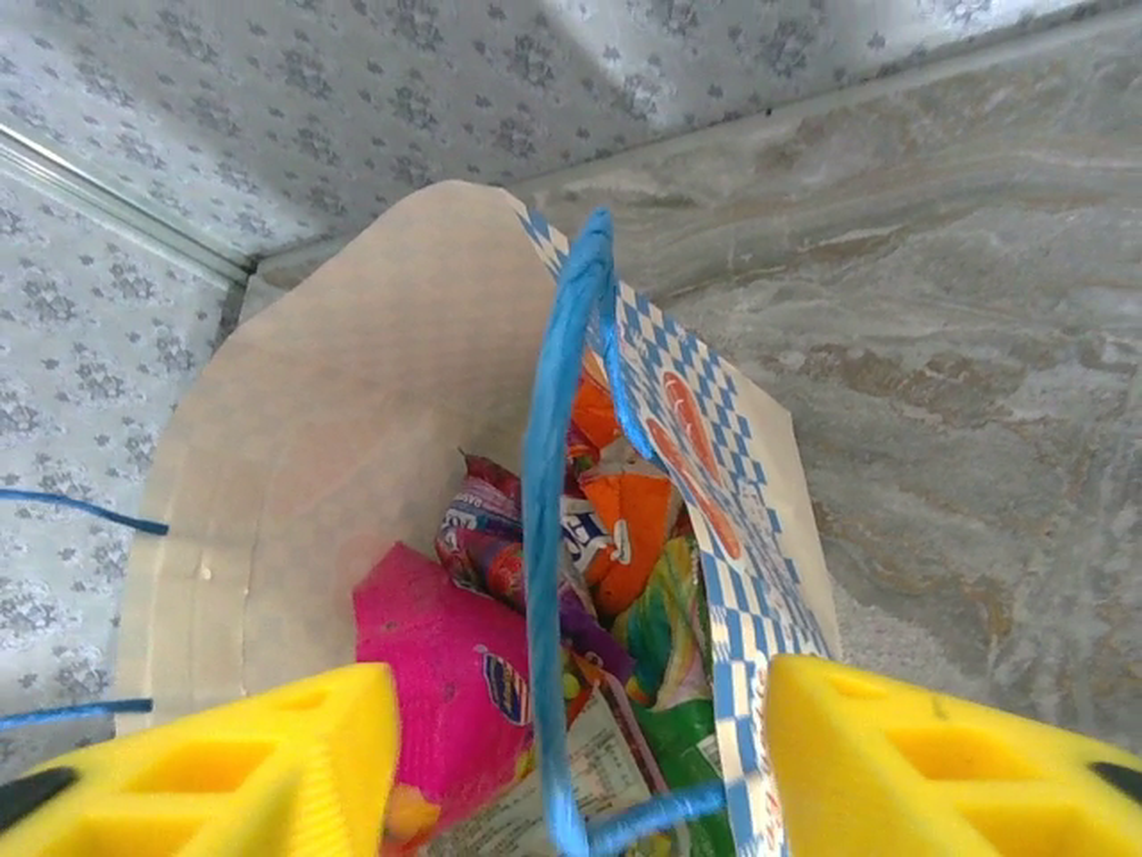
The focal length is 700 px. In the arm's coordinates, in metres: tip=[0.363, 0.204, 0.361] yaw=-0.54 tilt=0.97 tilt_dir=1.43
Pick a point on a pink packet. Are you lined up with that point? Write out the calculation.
Pink packet: pixel (454, 647)
Where the gripper would land, going straight down: (737, 707)
Offset right in the picture ~ -0.125 m
Offset up in the picture ~ 0.026 m
Picture right, in the arm's axes = (cos(yaw), sin(yaw)) = (cos(-0.54), sin(-0.54)) = (0.858, -0.514)
Picture up, in the arm's axes = (-sin(yaw), cos(yaw)) = (0.514, 0.858)
Move = offset right * picture right + offset up * picture up = -0.125 * (0.858, -0.514) + 0.026 * (0.514, 0.858) = (-0.094, 0.087) m
Target = tip + move = (0.363, 0.204) + (-0.094, 0.087) = (0.269, 0.291) m
Distance to move = sqrt((-0.094)**2 + 0.087**2) = 0.128 m
Lined up (within 0.02 m)? 0.128 >= 0.02, so no
